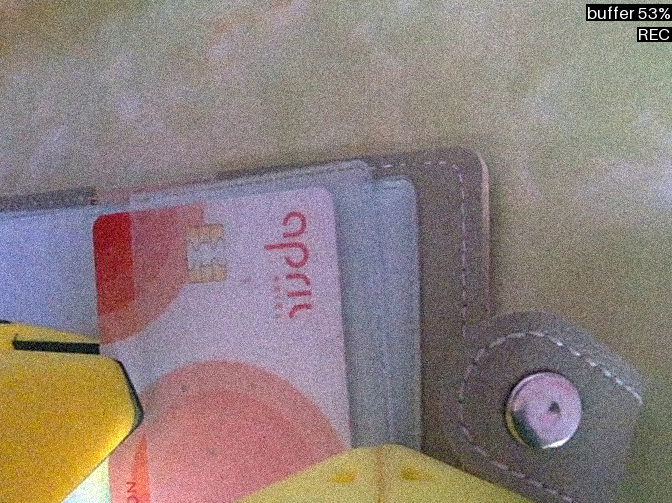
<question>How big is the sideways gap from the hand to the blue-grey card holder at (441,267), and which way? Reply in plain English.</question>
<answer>It comes to 1.1 centimetres right.</answer>
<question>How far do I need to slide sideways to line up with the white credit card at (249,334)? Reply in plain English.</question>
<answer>Approximately 2.4 centimetres left.</answer>
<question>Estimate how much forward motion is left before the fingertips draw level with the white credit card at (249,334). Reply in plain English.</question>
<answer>1.6 centimetres forward.</answer>
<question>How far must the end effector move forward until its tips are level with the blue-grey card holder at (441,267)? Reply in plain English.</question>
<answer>1.4 centimetres more.</answer>
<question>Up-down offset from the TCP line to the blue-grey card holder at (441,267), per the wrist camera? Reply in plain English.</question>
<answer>Roughly 3.4 centimetres up.</answer>
